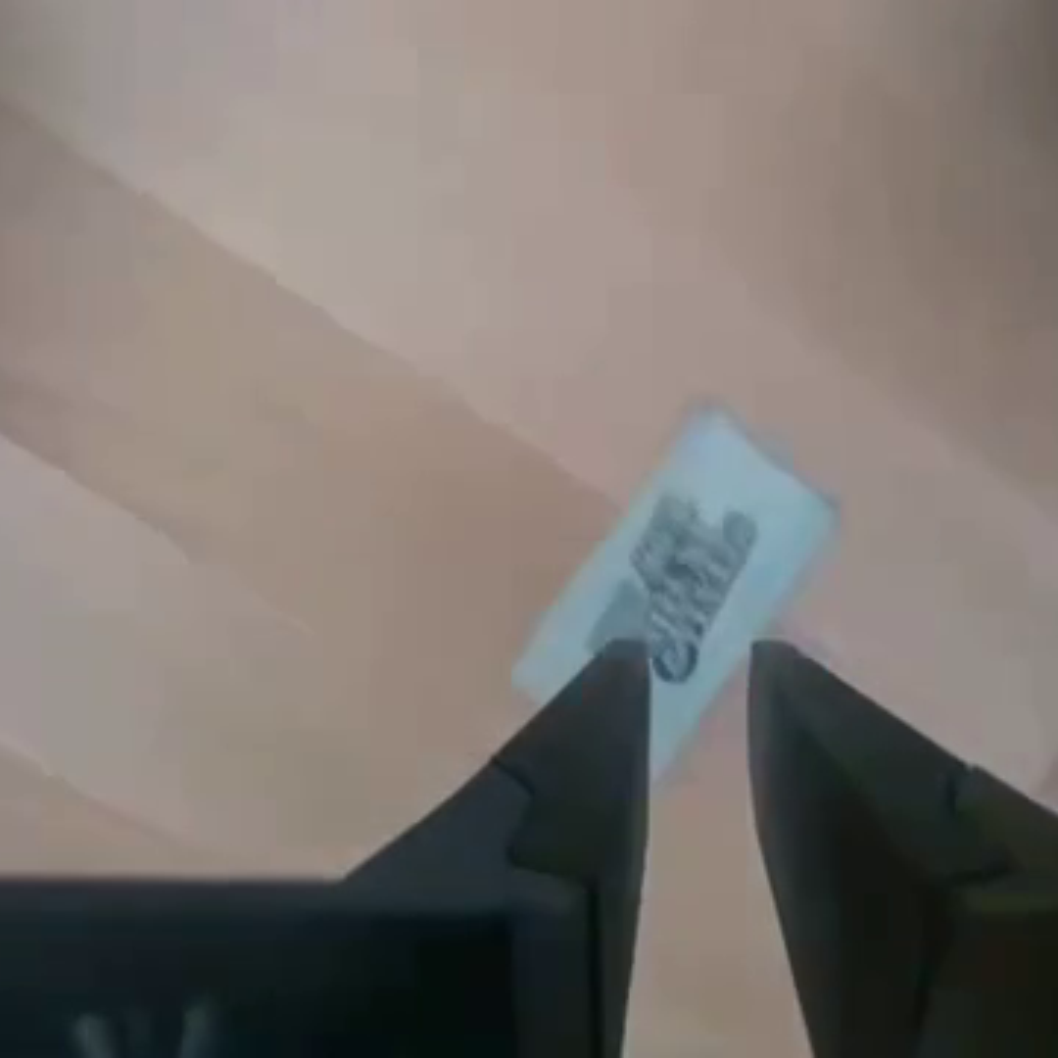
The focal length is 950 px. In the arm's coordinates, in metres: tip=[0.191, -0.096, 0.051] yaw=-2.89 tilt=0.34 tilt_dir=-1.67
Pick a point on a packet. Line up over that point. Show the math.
Packet: at (671, 556)
Going straight down, the gripper lands at: (613, 617)
Offset right in the picture ≈ 0.011 m
Offset up in the picture ≈ 0.012 m
Picture right, in the arm's axes = (cos(yaw), sin(yaw)) = (cos(-2.89), sin(-2.89)) = (-0.969, -0.249)
Picture up, in the arm's axes = (-sin(yaw), cos(yaw)) = (0.249, -0.969)
Move = offset right · picture right + offset up · picture up = 0.011 · (-0.969, -0.249) + 0.012 · (0.249, -0.969) = (-0.008, -0.014) m
Goal = tip + move = (0.191, -0.096) + (-0.008, -0.014) = (0.183, -0.110) m
Length of the move = √((-0.008)² + (-0.014)²) = 0.016 m
Lined up before moving (within 0.02 m)? 0.016 < 0.02, so yes
